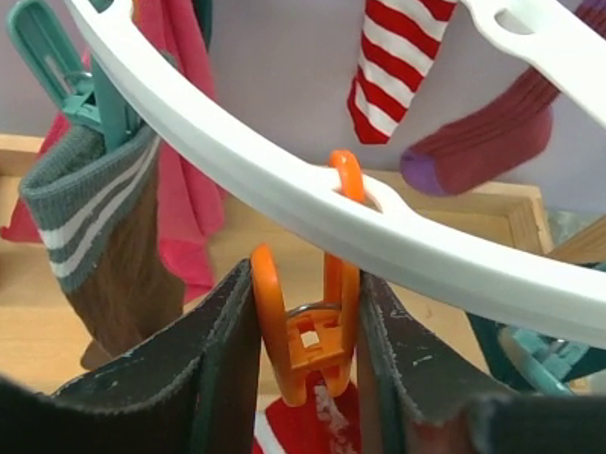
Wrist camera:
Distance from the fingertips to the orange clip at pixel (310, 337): 1.8 centimetres.
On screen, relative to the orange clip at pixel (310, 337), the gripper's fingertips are higher.
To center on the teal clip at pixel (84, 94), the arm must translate left.
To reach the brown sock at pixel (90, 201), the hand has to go left.
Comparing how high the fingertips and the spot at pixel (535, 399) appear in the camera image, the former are higher.
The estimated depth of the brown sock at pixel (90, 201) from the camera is 17.0 centimetres.
